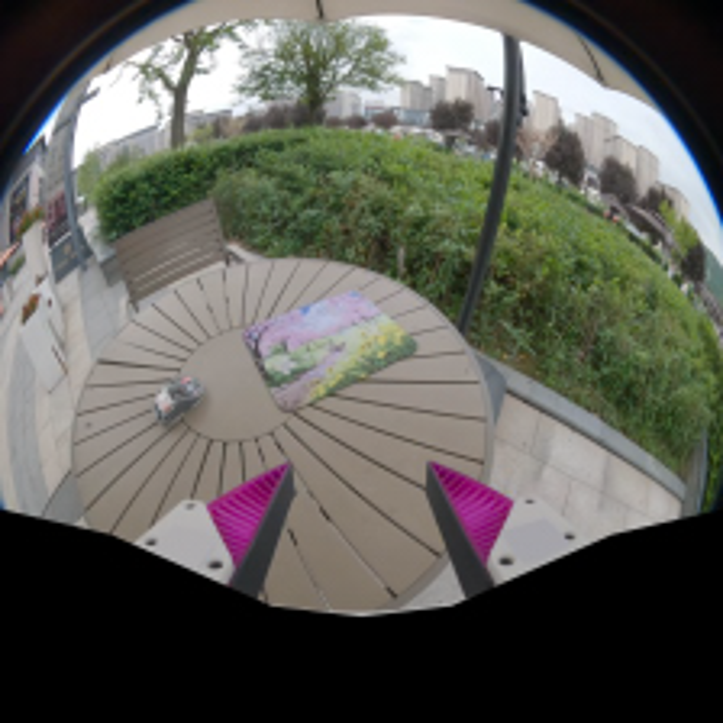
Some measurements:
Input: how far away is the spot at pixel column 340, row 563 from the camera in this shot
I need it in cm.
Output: That's 26.1 cm.
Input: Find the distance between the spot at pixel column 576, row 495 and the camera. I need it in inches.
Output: Maybe 40.9 in.
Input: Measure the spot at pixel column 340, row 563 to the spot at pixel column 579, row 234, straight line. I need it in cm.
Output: Estimated: 236.5 cm.
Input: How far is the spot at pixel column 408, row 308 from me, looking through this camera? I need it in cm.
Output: Roughly 59.2 cm.
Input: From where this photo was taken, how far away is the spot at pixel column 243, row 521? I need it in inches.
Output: I'd estimate 3.6 in.
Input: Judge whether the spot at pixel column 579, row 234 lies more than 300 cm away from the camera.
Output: nope
